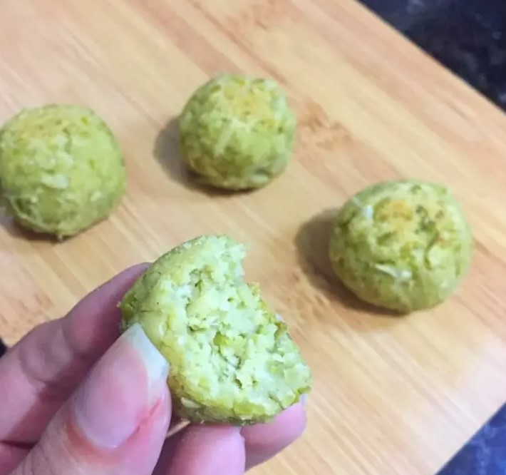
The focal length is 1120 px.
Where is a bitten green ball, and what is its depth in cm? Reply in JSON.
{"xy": [216, 335], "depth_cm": 17.8}
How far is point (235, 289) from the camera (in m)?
0.183
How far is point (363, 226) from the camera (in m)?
0.240
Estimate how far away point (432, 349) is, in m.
0.247
